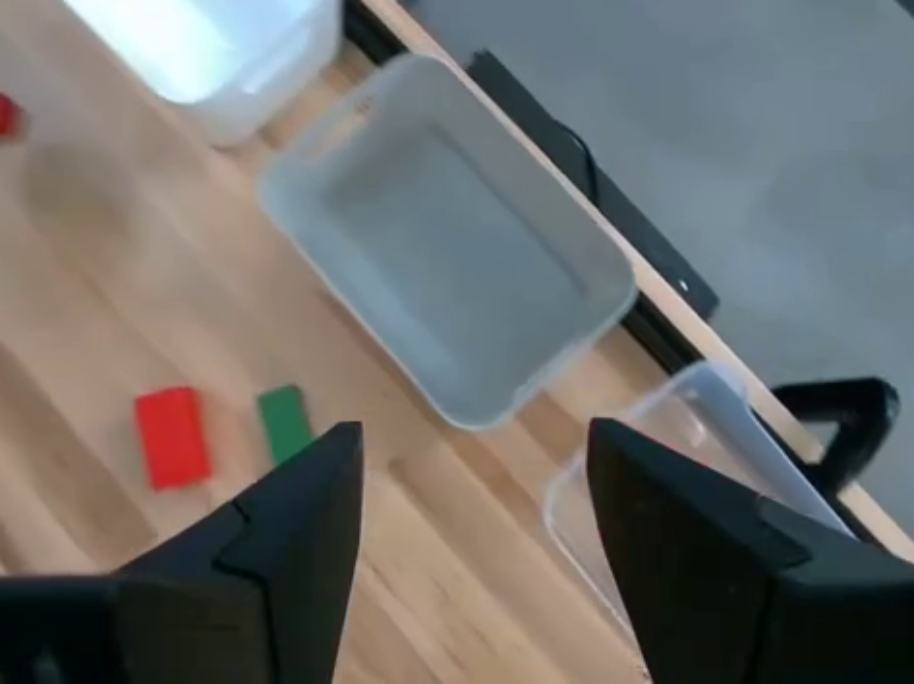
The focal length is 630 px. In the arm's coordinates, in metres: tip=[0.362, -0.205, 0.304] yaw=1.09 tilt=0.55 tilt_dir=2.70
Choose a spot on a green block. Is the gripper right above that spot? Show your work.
Green block: pixel (285, 416)
Where the gripper would land: (450, 456)
Gap right in the image ≈ -0.106 m
Gap up in the image ≈ 0.024 m
Image right, in the arm's axes = (cos(yaw), sin(yaw)) = (cos(1.09), sin(1.09)) = (0.462, 0.887)
Image up, in the arm's axes = (-sin(yaw), cos(yaw)) = (-0.887, 0.462)
Move = gap right * image right + gap up * image up = -0.106 * (0.462, 0.887) + 0.024 * (-0.887, 0.462) = (-0.070, -0.083) m
Goal = tip + move = (0.362, -0.205) + (-0.070, -0.083) = (0.292, -0.288) m
Distance to move = sqrt((-0.070)^2 + (-0.083)^2) = 0.109 m
Lined up (within 0.02 m)? 0.109 >= 0.02, so no
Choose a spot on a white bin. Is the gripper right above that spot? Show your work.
White bin: pixel (225, 47)
Where the gripper would land: (450, 456)
Gap right in the image ≈ -0.166 m
Gap up in the image ≈ 0.293 m
Image right, in the arm's axes = (cos(yaw), sin(yaw)) = (cos(1.09), sin(1.09)) = (0.462, 0.887)
Image up, in the arm's axes = (-sin(yaw), cos(yaw)) = (-0.887, 0.462)
Move = gap right * image right + gap up * image up = -0.166 * (0.462, 0.887) + 0.293 * (-0.887, 0.462) = (-0.337, -0.012) m
Goal = tip + move = (0.362, -0.205) + (-0.337, -0.012) = (0.025, -0.217) m
Distance to move = sqrt((-0.337)^2 + (-0.012)^2) = 0.337 m
Lined up (within 0.02 m)? 0.337 >= 0.02, so no
